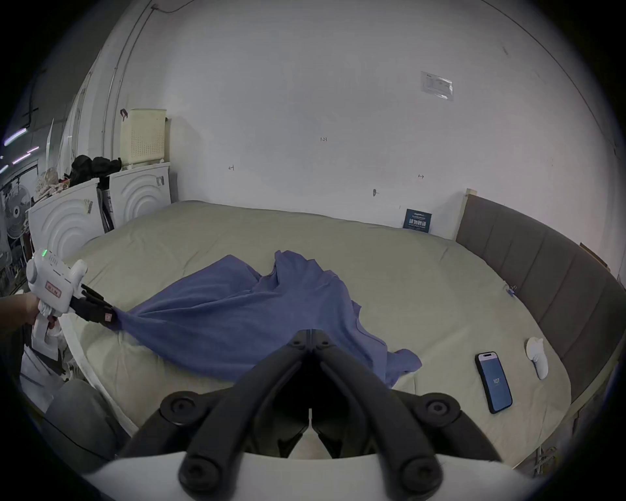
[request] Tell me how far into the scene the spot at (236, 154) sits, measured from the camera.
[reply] approximately 110.2 cm
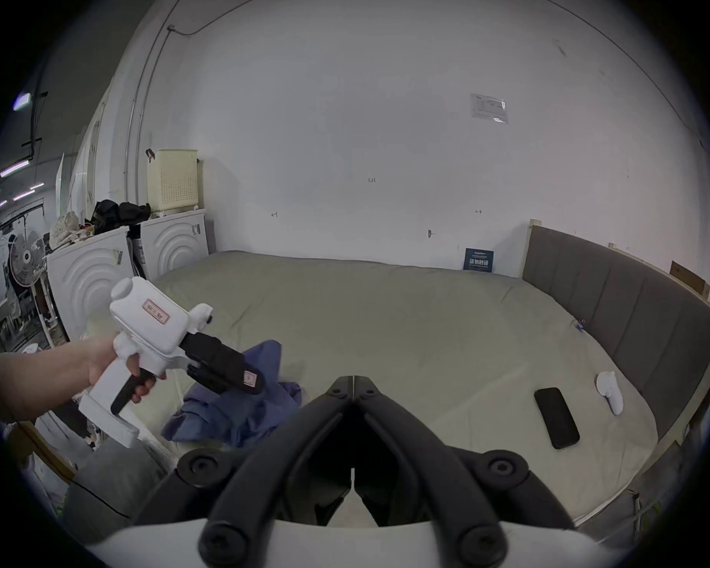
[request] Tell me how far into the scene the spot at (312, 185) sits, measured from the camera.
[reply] approximately 120.7 cm
